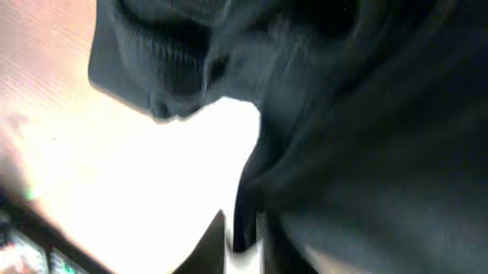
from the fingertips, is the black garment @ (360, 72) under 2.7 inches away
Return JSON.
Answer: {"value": false}
